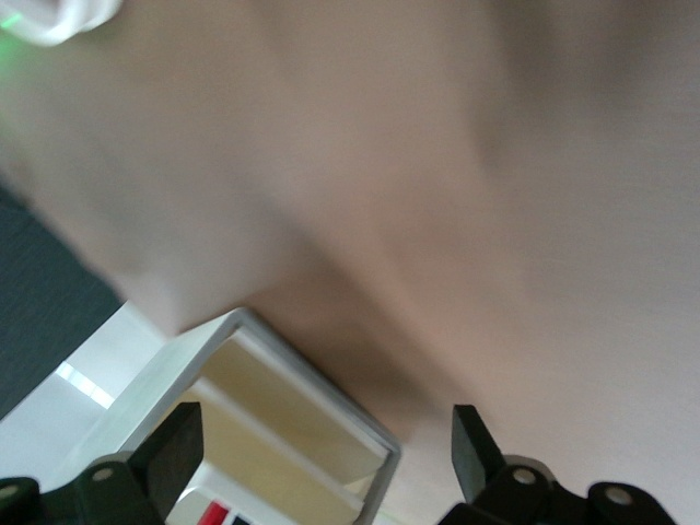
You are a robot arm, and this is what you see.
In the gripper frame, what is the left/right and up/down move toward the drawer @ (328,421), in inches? 0.9 inches to the left / 6.8 inches down
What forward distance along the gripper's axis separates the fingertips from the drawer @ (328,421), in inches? 14.7 inches
